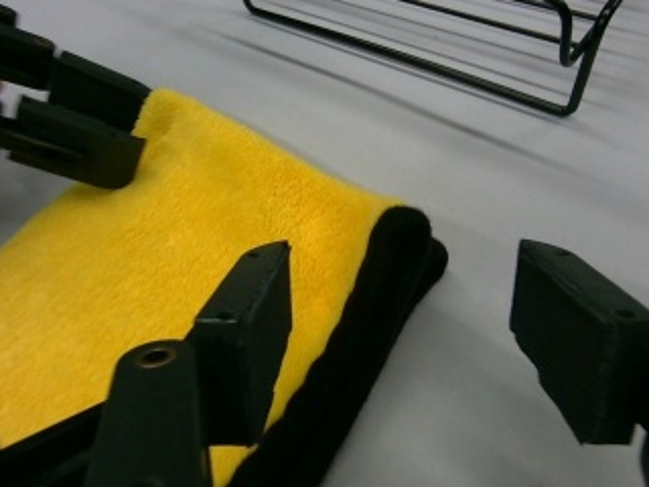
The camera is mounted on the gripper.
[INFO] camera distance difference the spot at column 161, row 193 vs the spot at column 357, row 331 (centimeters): 4
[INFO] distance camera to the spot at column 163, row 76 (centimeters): 25
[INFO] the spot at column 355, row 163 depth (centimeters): 18
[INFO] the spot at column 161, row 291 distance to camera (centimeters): 15
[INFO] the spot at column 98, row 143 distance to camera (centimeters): 17
